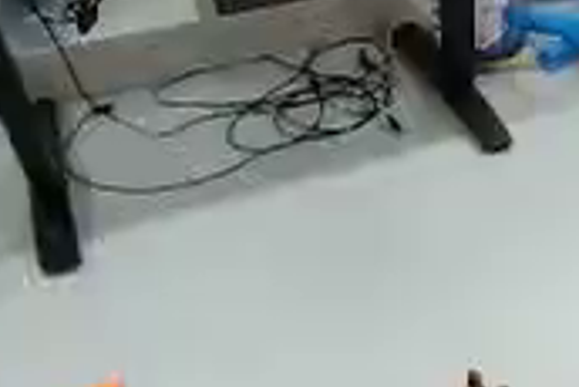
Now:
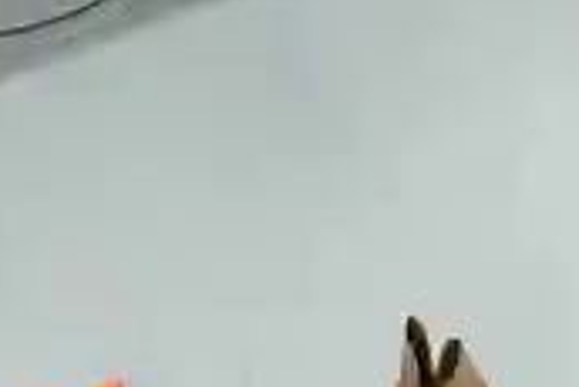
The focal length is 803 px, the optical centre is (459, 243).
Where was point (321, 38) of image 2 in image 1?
[400, 210]
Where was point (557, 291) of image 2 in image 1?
out of view
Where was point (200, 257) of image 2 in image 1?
[289, 366]
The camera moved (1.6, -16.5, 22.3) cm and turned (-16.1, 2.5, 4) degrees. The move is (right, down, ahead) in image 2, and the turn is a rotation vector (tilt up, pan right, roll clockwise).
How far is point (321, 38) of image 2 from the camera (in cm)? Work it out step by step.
Match in image 1: (400, 210)
Lens distortion: small
Corrected for the turn = (400, 210) rotated by (16.1, -2.5, -4) degrees = (350, -20)
Shift in y = -20 - 38 = -58 px
Pixels from centre = -20 - 243 = -263 px
Depth = (focal length · move down - pixels from centre · move ahead) / shift = (803 · (-16.5) - (-263) · 22.3) / (-58) = (-13249.5 - (-5864.9)) / (-58) = -7384.6 / (-58) = 127.3 cm
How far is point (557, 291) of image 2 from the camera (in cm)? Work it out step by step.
Match in image 1: out of view, so can't triangulate
Estimated depth ≈ 103.5 cm
